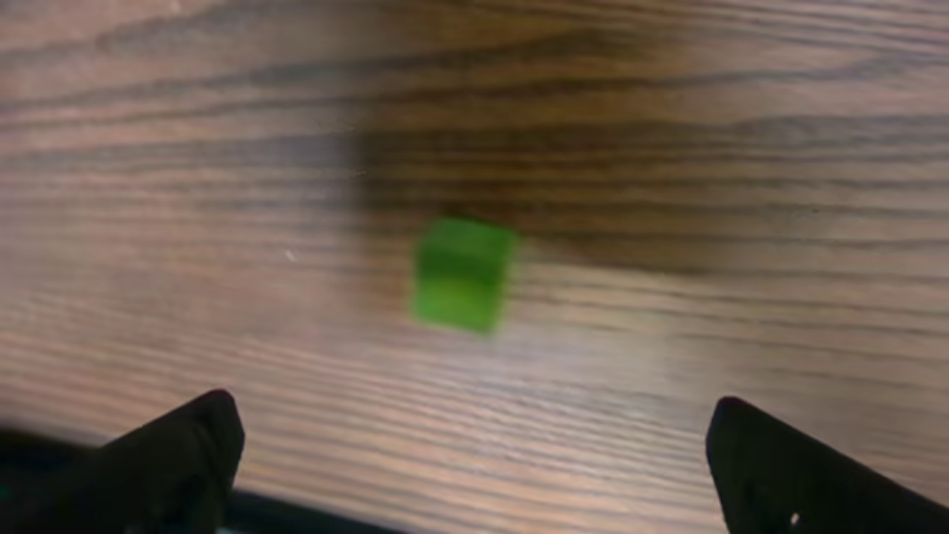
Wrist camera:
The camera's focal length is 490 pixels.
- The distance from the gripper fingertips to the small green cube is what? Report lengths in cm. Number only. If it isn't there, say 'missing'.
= 5.0
